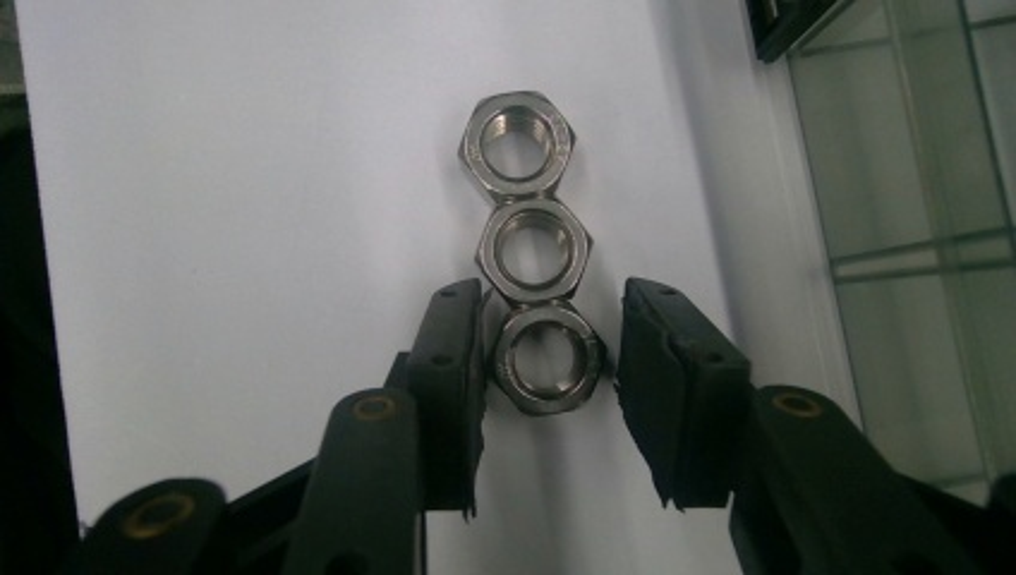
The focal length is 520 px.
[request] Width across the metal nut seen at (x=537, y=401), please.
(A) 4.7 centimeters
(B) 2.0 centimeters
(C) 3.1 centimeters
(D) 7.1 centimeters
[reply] (B)
